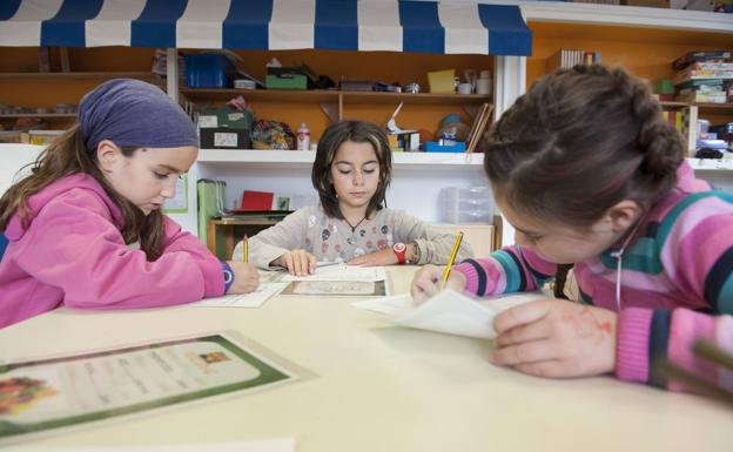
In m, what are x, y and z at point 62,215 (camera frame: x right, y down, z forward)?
(-0.50, -0.02, 0.74)

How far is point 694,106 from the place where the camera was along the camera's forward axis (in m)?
3.19

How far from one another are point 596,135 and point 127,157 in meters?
0.87

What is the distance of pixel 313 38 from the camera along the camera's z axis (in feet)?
9.05

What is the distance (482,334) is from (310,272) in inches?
25.6

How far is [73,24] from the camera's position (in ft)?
8.71

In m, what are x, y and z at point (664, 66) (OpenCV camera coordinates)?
(2.32, -1.24, 3.49)

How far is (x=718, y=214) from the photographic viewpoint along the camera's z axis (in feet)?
1.56

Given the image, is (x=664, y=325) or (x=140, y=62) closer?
(x=664, y=325)

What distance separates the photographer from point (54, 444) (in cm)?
30

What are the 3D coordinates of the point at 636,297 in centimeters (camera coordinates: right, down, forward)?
(36, 10, 60)

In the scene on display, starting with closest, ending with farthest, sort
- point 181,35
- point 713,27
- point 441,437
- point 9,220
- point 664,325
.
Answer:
point 441,437, point 664,325, point 9,220, point 181,35, point 713,27

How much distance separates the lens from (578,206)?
0.52 m

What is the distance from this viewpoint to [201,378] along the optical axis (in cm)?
41

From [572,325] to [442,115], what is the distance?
10.3ft

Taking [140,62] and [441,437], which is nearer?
[441,437]

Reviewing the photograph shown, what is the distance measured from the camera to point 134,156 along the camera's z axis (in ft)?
3.05

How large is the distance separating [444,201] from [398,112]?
0.76 metres

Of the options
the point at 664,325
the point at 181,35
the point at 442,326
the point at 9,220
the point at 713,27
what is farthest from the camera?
the point at 713,27

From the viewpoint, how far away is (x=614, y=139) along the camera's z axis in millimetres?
495

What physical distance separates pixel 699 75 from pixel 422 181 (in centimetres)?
207

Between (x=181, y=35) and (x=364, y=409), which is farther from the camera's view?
(x=181, y=35)

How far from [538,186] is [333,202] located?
124 cm
